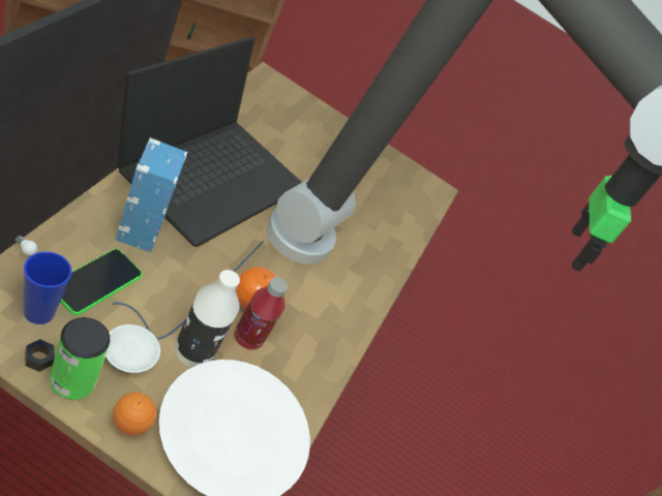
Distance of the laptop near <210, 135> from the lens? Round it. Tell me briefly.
Close to 152 cm.
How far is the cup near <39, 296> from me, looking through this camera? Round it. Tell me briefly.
103 cm from the camera.
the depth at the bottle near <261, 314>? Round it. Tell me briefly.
Looks like 115 cm.
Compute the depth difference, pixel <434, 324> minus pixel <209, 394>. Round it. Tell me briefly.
My estimate is 148 cm.
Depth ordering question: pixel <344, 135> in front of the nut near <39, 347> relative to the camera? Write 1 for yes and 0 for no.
0
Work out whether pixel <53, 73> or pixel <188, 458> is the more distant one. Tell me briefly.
Pixel <53, 73> is farther.
